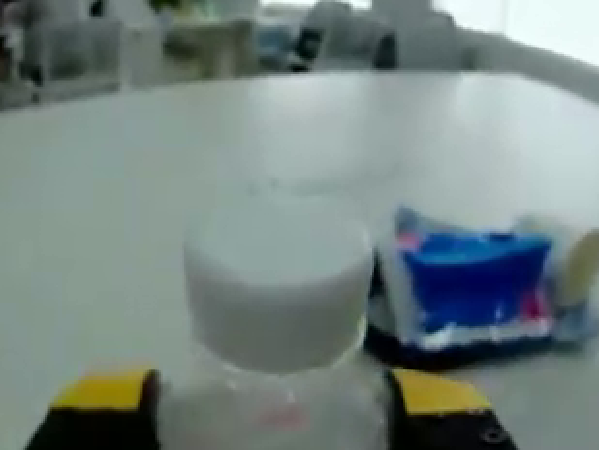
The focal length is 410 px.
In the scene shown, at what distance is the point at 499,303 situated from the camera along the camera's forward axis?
278mm

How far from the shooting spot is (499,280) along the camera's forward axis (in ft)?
0.913

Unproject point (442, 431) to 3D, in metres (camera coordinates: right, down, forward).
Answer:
(0.031, 0.043, 0.075)

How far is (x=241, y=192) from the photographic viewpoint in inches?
18.36

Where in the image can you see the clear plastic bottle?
[274,408]

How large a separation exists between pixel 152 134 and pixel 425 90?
2.698 ft

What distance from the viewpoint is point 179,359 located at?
256 millimetres

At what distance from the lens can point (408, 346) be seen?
25.6 cm

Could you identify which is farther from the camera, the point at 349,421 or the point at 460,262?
the point at 460,262

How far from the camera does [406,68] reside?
1.464m

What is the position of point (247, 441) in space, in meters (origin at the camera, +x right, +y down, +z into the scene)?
(-0.010, 0.044, 0.076)

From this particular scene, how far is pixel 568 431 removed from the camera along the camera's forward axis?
0.213 metres

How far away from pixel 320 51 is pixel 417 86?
1315 mm

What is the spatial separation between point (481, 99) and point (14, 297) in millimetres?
1218

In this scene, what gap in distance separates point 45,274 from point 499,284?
366 millimetres

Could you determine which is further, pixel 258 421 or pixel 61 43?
pixel 61 43

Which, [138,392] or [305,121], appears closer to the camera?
[138,392]

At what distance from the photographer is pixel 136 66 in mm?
2635
